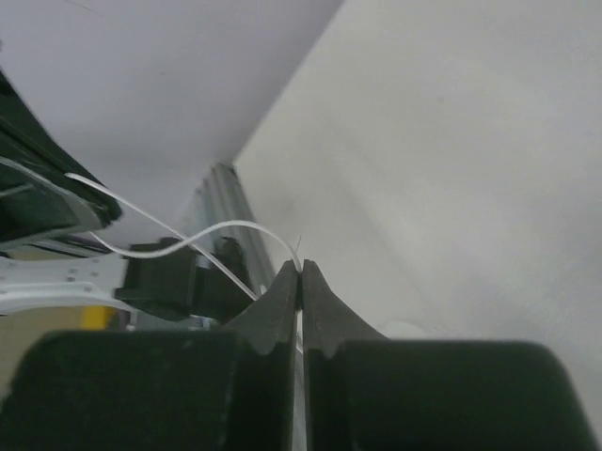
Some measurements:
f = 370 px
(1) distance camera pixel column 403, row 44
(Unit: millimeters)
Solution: approx. 423 millimeters
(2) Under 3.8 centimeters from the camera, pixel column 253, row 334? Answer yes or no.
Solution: no
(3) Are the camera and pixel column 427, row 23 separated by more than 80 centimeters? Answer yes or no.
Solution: no
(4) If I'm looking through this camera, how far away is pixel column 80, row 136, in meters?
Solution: approx. 0.606 meters
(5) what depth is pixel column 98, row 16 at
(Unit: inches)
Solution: approx. 20.2 inches
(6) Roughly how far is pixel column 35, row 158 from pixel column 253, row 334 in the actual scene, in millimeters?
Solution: approx. 132 millimeters
